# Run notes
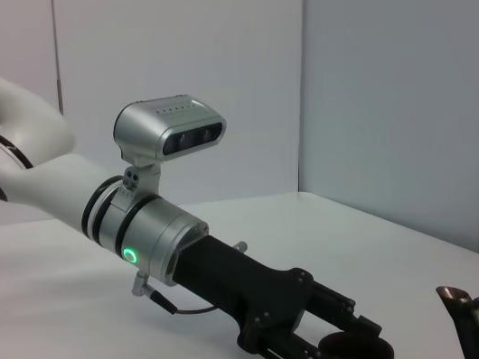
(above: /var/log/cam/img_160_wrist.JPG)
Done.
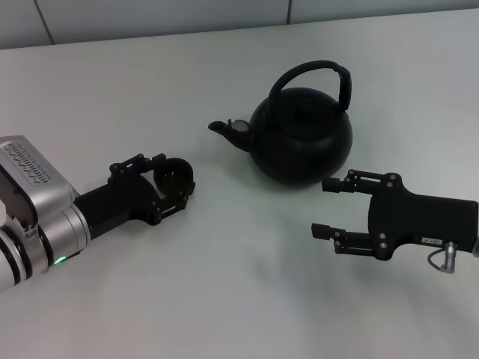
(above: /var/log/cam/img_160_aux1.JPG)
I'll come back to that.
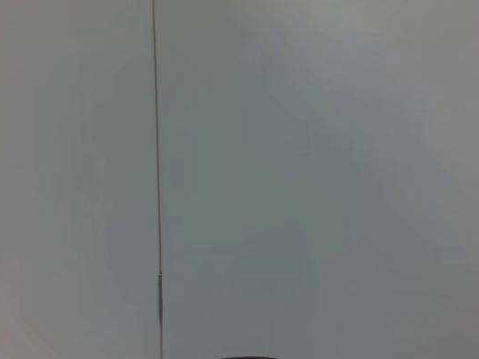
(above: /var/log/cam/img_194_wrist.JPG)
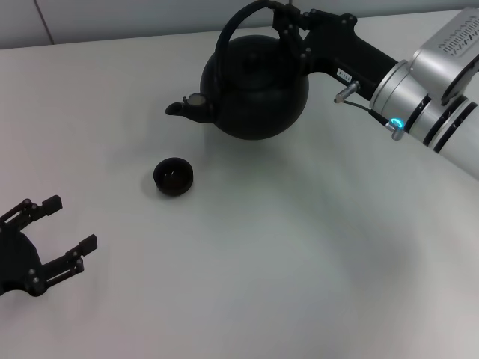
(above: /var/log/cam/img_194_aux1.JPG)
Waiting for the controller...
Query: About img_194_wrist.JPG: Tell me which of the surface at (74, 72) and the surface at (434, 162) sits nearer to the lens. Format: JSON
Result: {"value": "surface at (434, 162)"}
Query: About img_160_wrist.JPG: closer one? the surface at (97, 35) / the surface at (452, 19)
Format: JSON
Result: {"value": "surface at (452, 19)"}
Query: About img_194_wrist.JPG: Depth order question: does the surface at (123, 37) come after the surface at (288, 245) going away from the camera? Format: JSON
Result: {"value": true}
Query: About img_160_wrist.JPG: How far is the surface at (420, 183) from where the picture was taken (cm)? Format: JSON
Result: {"value_cm": 74.3}
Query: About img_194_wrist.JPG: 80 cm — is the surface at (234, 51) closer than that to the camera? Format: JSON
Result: {"value": true}
